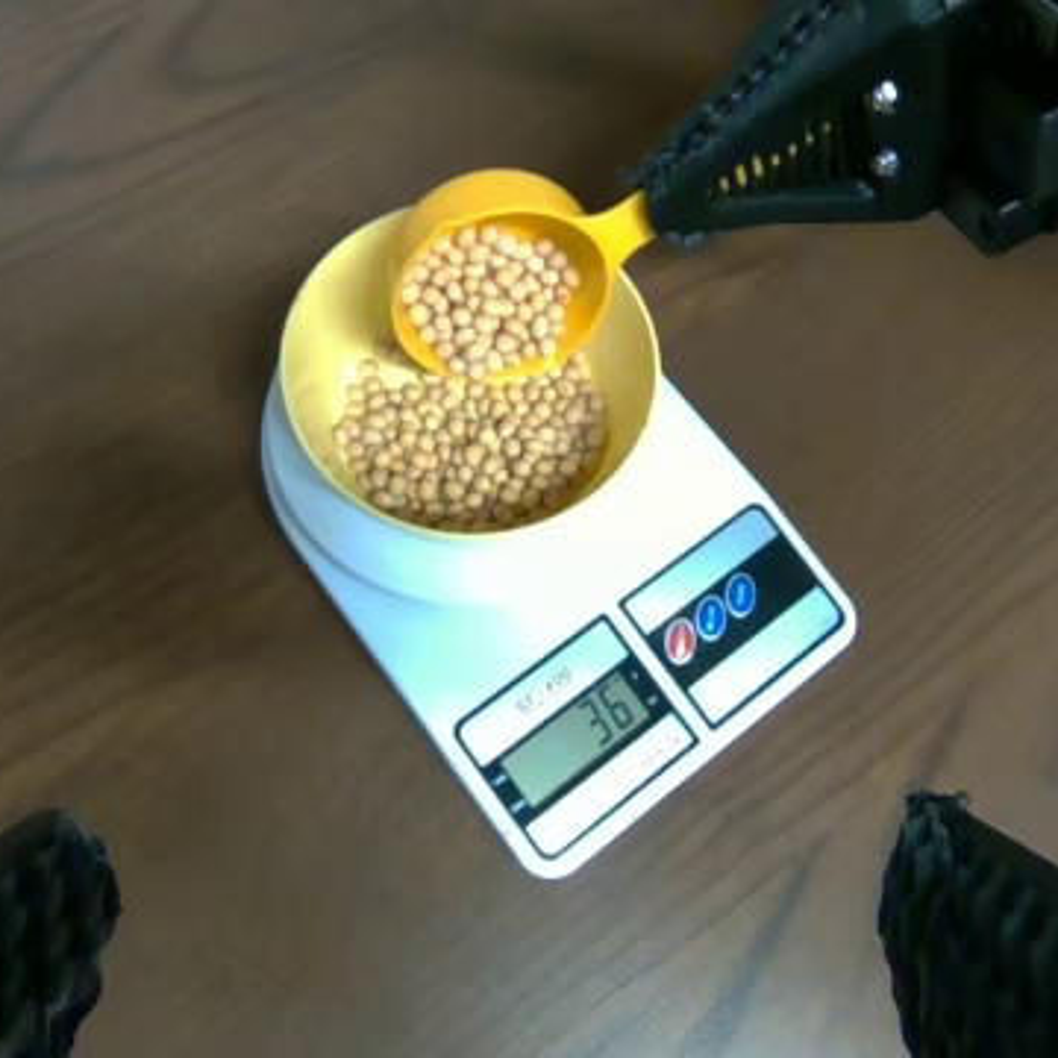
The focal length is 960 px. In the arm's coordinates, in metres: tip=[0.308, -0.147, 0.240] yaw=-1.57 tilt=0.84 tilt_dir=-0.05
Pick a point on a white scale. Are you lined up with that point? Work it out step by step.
White scale: at (586, 662)
Going straight down, the gripper lands at: (464, 902)
Offset right in the image ~ 0.040 m
Offset up in the image ~ 0.079 m
Image right, in the arm's axes = (cos(yaw), sin(yaw)) = (cos(-1.57), sin(-1.57)) = (0.001, -1.000)
Image up, in the arm's axes = (-sin(yaw), cos(yaw)) = (1.000, 0.001)
Move = offset right * image right + offset up * image up = 0.040 * (0.001, -1.000) + 0.079 * (1.000, 0.001) = (0.079, -0.040) m
Goal = tip + move = (0.308, -0.147) + (0.079, -0.040) = (0.387, -0.187) m
Distance to move = sqrt(0.079**2 + (-0.040)**2) = 0.089 m
Lined up (within 0.02 m)? 0.089 >= 0.02, so no
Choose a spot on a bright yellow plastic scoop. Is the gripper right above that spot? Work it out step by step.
Bright yellow plastic scoop: at (501, 195)
Going straight down, the gripper lands at: (464, 902)
Offset right in the image ~ 0.003 m
Offset up in the image ~ 0.179 m
Image right, in the arm's axes = (cos(yaw), sin(yaw)) = (cos(-1.57), sin(-1.57)) = (0.001, -1.000)
Image up, in the arm's axes = (-sin(yaw), cos(yaw)) = (1.000, 0.001)
Move = offset right * image right + offset up * image up = 0.003 * (0.001, -1.000) + 0.179 * (1.000, 0.001) = (0.179, -0.003) m
Goal = tip + move = (0.308, -0.147) + (0.179, -0.003) = (0.487, -0.150) m
Distance to move = sqrt(0.179**2 + (-0.003)**2) = 0.179 m
Lined up (within 0.02 m)? 0.179 >= 0.02, so no
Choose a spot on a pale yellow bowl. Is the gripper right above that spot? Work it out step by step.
Pale yellow bowl: at (336, 336)
Going straight down, the gripper lands at: (464, 902)
Offset right in the image ~ -0.049 m
Offset up in the image ~ 0.177 m
Image right, in the arm's axes = (cos(yaw), sin(yaw)) = (cos(-1.57), sin(-1.57)) = (0.001, -1.000)
Image up, in the arm's axes = (-sin(yaw), cos(yaw)) = (1.000, 0.001)
Move = offset right * image right + offset up * image up = -0.049 * (0.001, -1.000) + 0.177 * (1.000, 0.001) = (0.177, 0.049) m
Goal = tip + move = (0.308, -0.147) + (0.177, 0.049) = (0.485, -0.098) m
Distance to move = sqrt(0.177**2 + 0.049**2) = 0.184 m
Lined up (within 0.02 m)? 0.184 >= 0.02, so no
